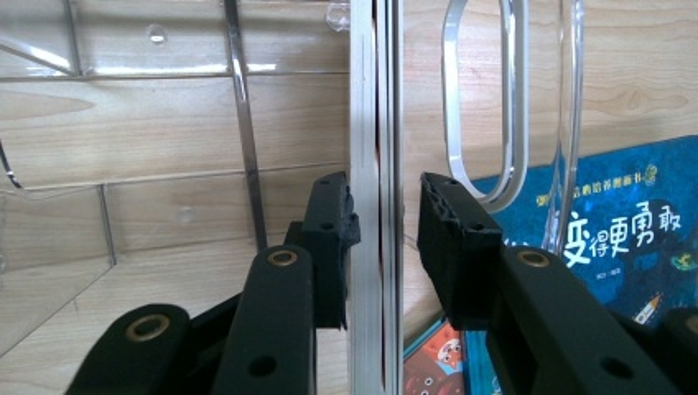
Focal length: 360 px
Tell me the distance between the camera and the spot at pixel x=96, y=122. Answer in centimeters.

19.2

Tell me the distance between the camera and the spot at pixel x=550, y=147. Answer in centimeters.

27.1

In terms of distance to the camera, which is greater: the spot at pixel x=466, y=130 or the spot at pixel x=142, y=249?

spot at pixel x=466, y=130

What is the depth value of the spot at pixel x=147, y=264 (centimeters)?

20.9

If I'm looking through this camera, how far away is the spot at pixel x=259, y=109 (centimeters)?

21.3

Find the depth of the spot at pixel x=167, y=150. Answer in centimeters.

20.3

